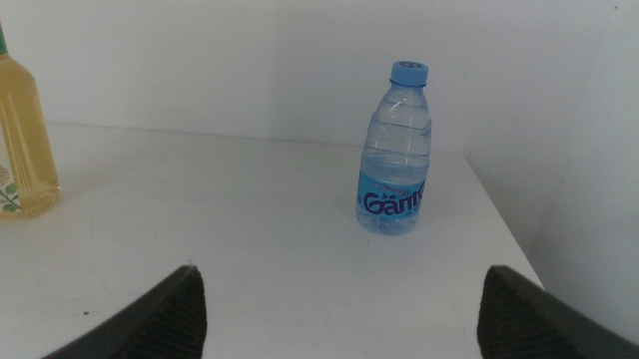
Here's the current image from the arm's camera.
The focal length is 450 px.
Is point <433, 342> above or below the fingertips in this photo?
below
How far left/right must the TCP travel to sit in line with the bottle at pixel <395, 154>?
right 0.062 metres
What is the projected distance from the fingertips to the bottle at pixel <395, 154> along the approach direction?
0.290 metres
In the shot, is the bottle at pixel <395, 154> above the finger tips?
yes
